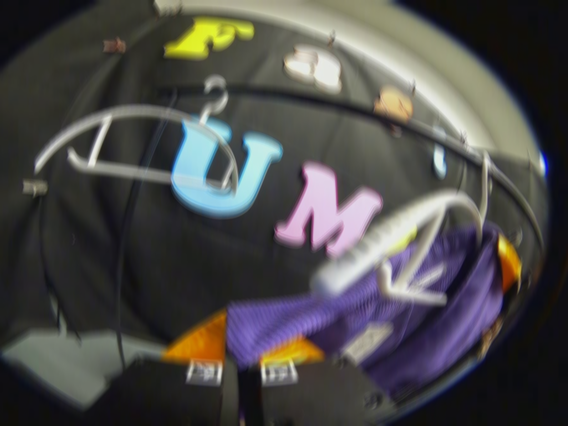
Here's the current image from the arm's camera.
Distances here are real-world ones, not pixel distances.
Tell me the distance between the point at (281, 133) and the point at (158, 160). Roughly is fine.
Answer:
43 cm
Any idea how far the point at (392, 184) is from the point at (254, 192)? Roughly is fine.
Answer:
58 cm
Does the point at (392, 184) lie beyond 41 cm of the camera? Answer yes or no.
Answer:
Yes
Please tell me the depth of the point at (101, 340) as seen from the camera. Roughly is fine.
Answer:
49 cm
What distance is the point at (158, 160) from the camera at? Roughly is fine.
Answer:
56 cm
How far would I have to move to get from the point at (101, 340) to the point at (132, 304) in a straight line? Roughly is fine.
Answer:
38 cm
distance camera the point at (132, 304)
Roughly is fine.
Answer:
61 cm
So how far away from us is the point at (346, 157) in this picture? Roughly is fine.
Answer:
71 cm
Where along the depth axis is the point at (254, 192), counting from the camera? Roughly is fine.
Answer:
65 cm
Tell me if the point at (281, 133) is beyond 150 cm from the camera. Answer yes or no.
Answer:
No
